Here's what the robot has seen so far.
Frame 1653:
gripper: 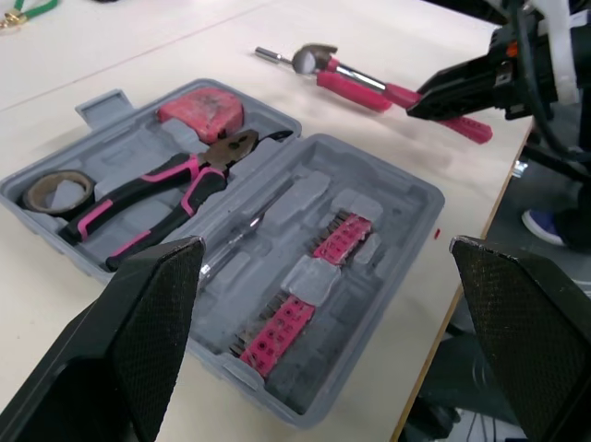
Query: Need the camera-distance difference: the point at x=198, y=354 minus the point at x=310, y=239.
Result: -0.068m.
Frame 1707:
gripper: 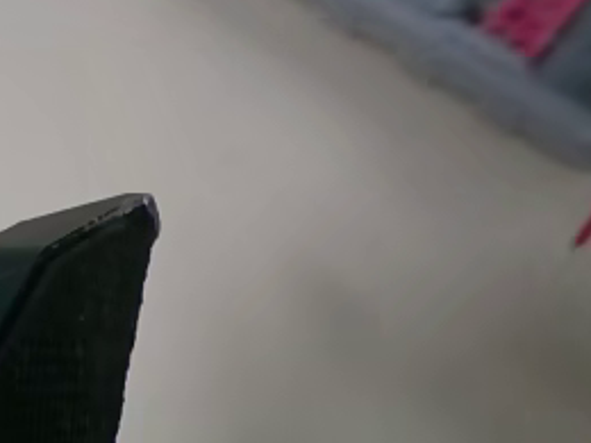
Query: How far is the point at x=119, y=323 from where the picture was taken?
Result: 0.092m.
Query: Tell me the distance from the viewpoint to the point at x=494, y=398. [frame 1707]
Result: 0.198m.
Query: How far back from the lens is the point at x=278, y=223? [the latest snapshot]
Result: 0.214m.
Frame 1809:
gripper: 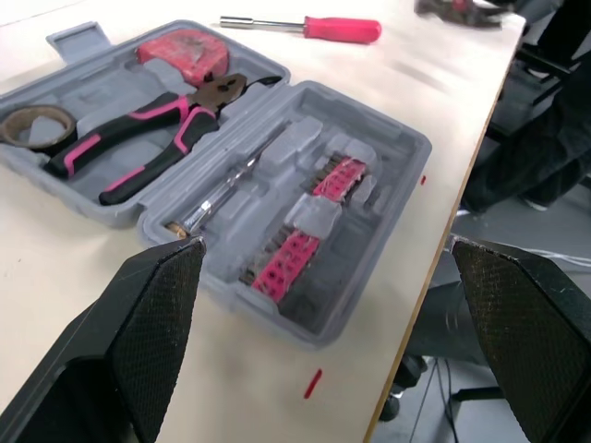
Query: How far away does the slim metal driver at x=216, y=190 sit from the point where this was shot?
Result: 0.225m.
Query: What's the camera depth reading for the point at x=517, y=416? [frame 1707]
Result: 0.197m.
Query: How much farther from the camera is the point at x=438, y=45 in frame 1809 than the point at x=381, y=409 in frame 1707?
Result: 0.254m.
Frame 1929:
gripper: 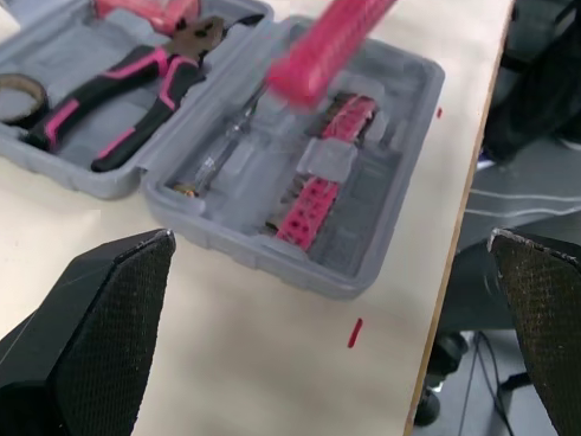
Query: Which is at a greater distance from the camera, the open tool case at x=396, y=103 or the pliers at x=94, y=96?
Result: The open tool case.
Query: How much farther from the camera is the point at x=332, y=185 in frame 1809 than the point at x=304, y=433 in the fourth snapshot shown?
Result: 0.056m.
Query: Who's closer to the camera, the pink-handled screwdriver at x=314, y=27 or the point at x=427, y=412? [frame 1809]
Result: The pink-handled screwdriver at x=314, y=27.
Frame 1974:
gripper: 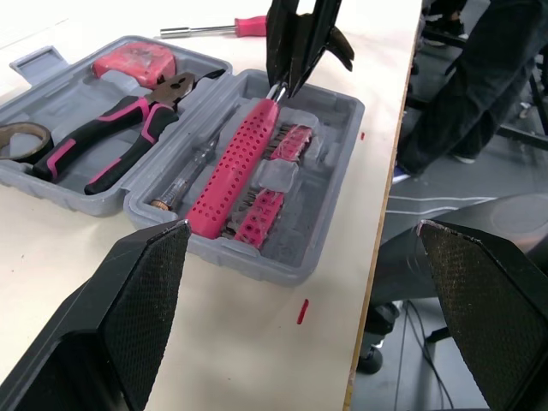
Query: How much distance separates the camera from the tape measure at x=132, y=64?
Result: 0.303m.
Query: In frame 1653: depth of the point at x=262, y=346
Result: 0.191m.
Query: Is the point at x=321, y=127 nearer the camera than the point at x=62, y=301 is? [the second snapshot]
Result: Nope.
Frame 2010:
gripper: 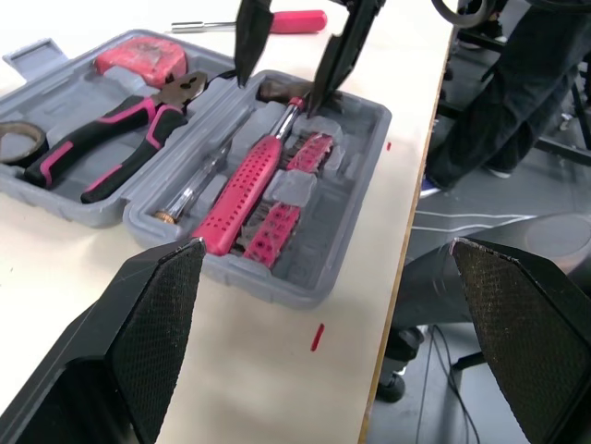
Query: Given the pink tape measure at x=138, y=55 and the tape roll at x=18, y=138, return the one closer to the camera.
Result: The tape roll.
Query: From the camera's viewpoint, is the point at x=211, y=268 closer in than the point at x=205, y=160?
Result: Yep.
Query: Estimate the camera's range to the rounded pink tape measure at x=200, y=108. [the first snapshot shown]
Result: 0.312m.
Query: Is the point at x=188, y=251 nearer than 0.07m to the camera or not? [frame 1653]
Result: Nope.
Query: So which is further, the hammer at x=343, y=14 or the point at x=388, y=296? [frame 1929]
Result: The point at x=388, y=296.
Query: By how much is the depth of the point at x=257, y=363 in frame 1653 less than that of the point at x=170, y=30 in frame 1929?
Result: 0.130m.
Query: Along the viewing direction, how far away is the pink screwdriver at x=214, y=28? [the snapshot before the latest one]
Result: 0.407m.
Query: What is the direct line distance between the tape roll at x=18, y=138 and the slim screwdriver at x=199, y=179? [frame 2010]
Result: 0.122m.
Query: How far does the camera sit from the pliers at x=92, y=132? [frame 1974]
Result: 0.244m.
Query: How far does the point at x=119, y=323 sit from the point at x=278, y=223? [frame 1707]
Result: 0.122m.
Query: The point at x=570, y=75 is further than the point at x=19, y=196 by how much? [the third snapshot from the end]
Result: 0.857m.
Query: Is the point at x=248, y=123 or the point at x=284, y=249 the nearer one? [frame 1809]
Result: The point at x=284, y=249.
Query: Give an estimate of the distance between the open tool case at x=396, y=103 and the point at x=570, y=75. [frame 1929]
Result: 1.013m.
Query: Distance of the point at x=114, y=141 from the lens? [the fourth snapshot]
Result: 0.244m.
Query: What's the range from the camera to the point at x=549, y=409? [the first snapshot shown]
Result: 0.064m.
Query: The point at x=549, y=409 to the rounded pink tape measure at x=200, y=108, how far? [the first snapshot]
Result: 0.308m.
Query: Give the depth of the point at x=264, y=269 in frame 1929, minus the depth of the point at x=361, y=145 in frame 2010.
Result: -0.065m.
